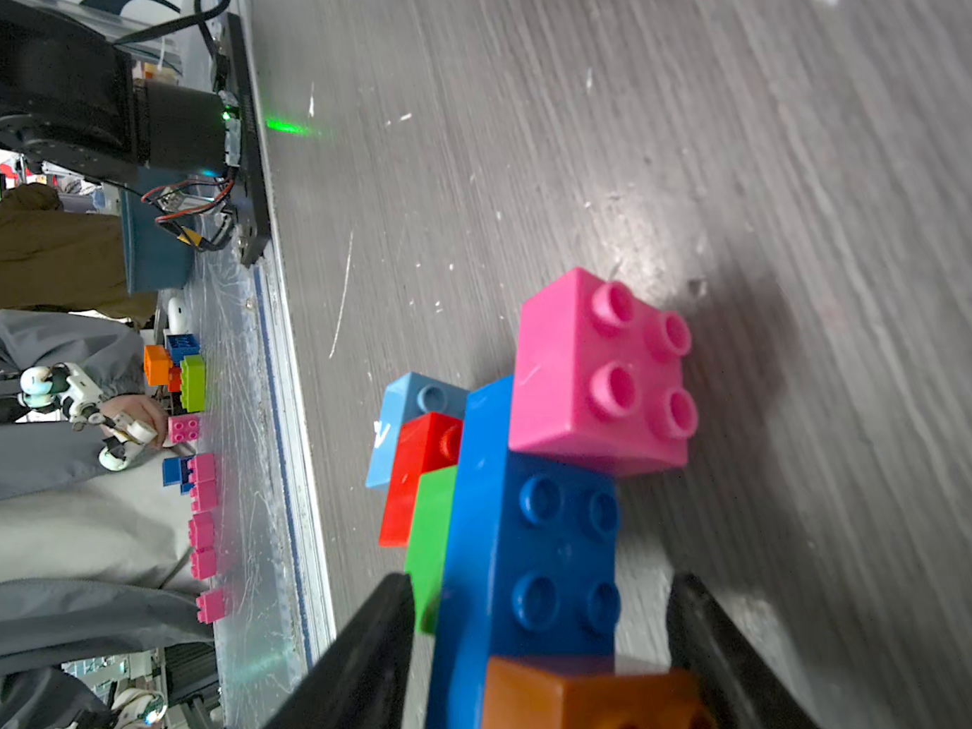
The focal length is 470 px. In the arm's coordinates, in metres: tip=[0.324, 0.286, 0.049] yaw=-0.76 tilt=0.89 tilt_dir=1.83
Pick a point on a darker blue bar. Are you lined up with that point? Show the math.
Darker blue bar: pixel (527, 557)
Going straight down, the gripper lands at: (558, 594)
Offset right in the picture ≈ 0.002 m
Offset up in the picture ≈ 0.012 m
Picture right, in the arm's axes = (cos(yaw), sin(yaw)) = (cos(-0.76), sin(-0.76)) = (0.725, -0.689)
Picture up, in the arm's axes = (-sin(yaw), cos(yaw)) = (0.689, 0.725)
Move = offset right * picture right + offset up * picture up = 0.002 * (0.725, -0.689) + 0.012 * (0.689, 0.725) = (0.010, 0.007) m
Goal = tip + move = (0.324, 0.286) + (0.010, 0.007) = (0.334, 0.293) m
Length of the move = sqrt(0.010^2 + 0.007^2) = 0.012 m
Lined up (within 0.02 m)? 0.012 < 0.02, so yes
